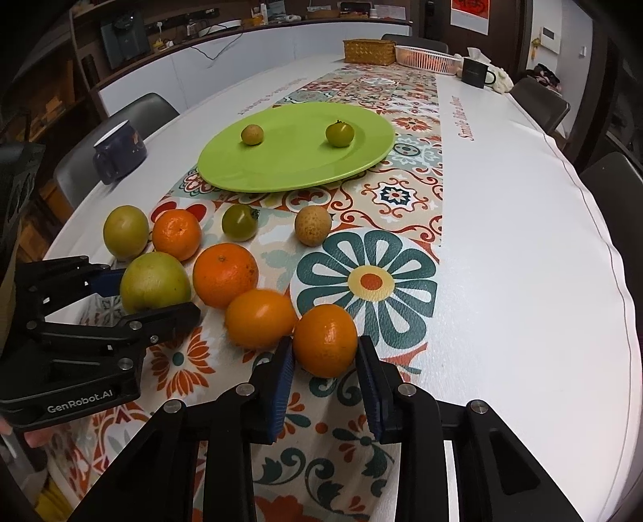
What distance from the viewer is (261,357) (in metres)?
0.133

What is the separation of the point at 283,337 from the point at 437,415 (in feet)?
0.251

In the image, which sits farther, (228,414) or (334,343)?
(334,343)

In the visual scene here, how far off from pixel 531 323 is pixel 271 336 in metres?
0.171

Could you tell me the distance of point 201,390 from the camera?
12.2 cm

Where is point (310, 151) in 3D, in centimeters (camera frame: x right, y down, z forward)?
(-1.6, -13.2, 23.8)

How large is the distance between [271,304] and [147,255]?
0.088 m

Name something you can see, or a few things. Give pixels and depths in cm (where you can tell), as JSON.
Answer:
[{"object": "dark blue mug", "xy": [118, 154]}, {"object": "small orange", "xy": [324, 339], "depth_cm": 10.4}]

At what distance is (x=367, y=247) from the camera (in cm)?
16.9

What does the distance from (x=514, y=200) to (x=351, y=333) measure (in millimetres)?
230

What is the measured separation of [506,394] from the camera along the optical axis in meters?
0.106

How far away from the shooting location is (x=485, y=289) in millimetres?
145

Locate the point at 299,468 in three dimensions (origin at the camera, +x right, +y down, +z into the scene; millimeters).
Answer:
(-13, 98, 98)

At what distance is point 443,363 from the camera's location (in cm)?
12.3

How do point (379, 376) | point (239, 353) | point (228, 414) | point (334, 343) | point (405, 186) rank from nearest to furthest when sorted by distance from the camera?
1. point (228, 414)
2. point (379, 376)
3. point (334, 343)
4. point (239, 353)
5. point (405, 186)

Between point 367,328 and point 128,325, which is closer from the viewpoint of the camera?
point 128,325

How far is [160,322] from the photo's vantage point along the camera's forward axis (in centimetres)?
10.9

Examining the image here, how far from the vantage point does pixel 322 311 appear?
112 millimetres
